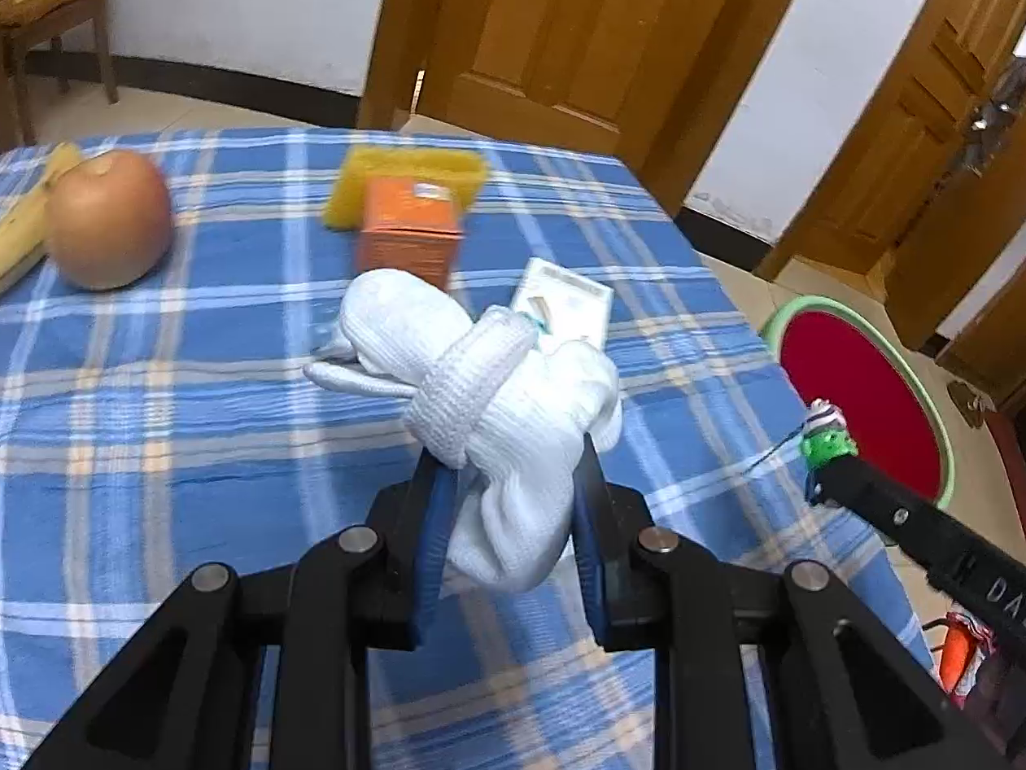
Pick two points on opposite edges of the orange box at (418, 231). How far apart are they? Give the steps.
True span ≈ 4.4 cm
Opposite edges: (364, 220), (459, 240)
Apparent span = √((459 − 364)² + (240 − 220)²) = 97 px
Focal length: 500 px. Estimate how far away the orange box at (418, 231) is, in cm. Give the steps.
Distance = focal length × true span / apparent span = 500 × 4.4 / 97 = 22.7 cm
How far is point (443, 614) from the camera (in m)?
0.155
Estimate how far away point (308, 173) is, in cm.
30.0
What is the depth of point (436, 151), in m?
0.255
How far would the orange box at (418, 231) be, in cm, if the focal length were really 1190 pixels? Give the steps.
Distance = focal length × true span / apparent span = 1190 × 4.4 / 97 = 54.0 cm
